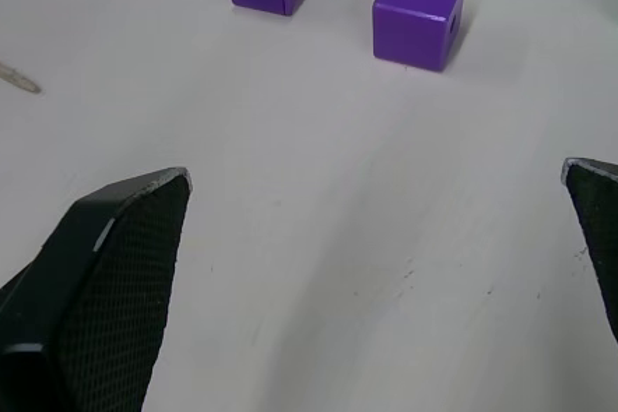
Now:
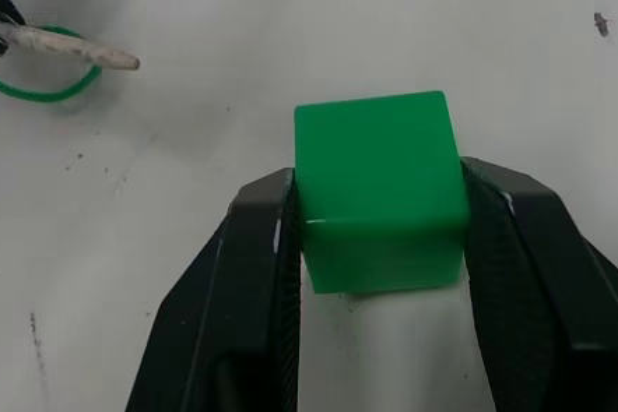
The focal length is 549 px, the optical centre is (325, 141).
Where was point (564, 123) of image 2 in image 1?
[56, 26]
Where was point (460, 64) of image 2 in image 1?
[31, 0]
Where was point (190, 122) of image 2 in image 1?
out of view
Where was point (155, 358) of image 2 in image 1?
on the gripper
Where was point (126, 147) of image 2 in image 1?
out of view
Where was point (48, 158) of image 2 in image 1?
out of view
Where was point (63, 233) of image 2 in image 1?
out of view
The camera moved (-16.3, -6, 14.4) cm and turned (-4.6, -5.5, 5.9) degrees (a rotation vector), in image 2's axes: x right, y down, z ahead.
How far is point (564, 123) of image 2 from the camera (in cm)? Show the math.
Same point in image 1: (56, 26)
Lens distortion: small
Without the rotation = (56, 26) rotated by (4.6, 5.5, -5.9) degrees = (102, 10)
Shift in x = 102 - 564 = -462 px
Pixels from centre = 102 - 325 = -223 px
Depth = (focal length * move right - pixels from centre * move ahead) / shift = (549 * (-16.3) - (-223) * 14.4) / (-462) = (-8948.7 - (-3211.2)) / (-462) = -5737.5 / (-462) = 12.4 cm
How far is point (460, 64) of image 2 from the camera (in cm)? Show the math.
Same point in image 1: (31, 0)
Lens distortion: small
Without the rotation = (31, 0) rotated by (4.6, 5.5, -5.9) degrees = (76, -12)
Shift in x = 76 - 460 = -384 px
Pixels from centre = 76 - 325 = -249 px
Depth = (focal length * move right - pixels from centre * move ahead) / shift = (549 * (-16.3) - (-249) * 14.4) / (-384) = (-8948.7 - (-3585.6)) / (-384) = -5363.1 / (-384) = 14.0 cm
